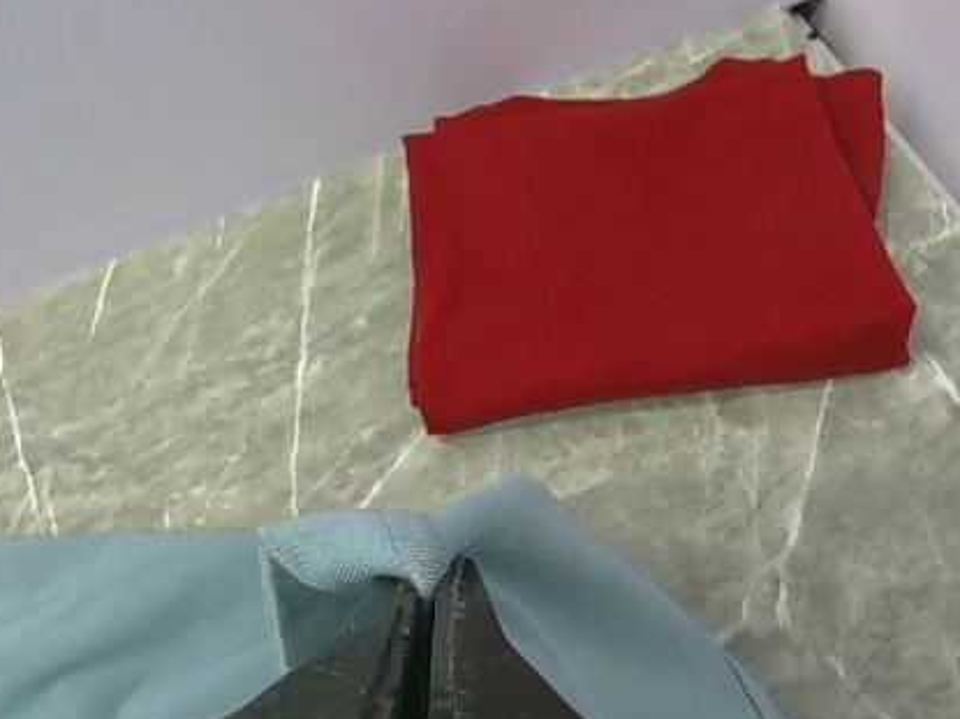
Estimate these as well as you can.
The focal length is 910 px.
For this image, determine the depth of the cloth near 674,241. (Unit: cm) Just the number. 48.6
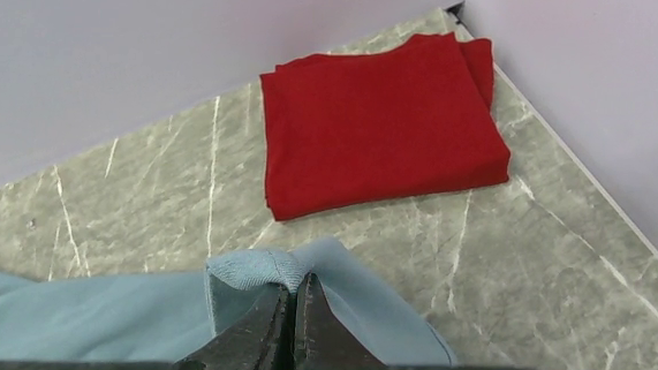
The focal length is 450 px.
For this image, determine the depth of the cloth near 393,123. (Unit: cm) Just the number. 49.5
